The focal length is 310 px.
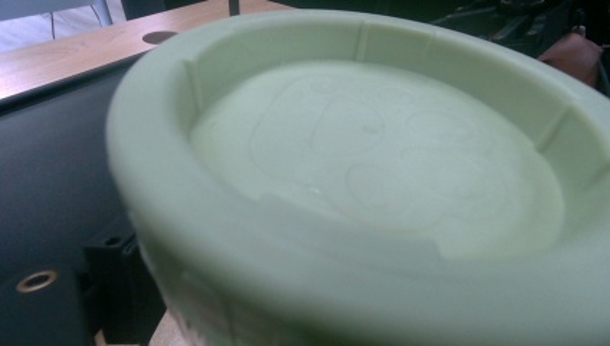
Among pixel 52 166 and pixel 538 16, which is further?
pixel 538 16

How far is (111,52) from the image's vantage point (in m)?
0.37

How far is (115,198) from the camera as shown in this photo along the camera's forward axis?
0.639 feet

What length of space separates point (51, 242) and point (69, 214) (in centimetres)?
2.0

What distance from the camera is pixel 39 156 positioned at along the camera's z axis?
0.709ft

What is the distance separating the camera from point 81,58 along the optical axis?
353 millimetres

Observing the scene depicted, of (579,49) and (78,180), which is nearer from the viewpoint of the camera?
(78,180)

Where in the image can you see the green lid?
[374, 144]

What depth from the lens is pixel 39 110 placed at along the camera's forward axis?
255 millimetres

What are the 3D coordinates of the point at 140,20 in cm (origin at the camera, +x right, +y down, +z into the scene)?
(-24.3, -22.4, 45.6)

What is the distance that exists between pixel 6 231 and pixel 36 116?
12.0 cm

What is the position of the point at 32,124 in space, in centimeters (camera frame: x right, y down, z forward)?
(-21.2, -3.8, 24.0)

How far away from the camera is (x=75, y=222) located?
0.589ft

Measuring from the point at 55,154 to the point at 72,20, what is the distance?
7.561ft

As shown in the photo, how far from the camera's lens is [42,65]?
335mm

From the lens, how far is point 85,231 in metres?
0.18

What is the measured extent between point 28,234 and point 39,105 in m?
0.14

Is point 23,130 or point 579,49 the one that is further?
point 579,49
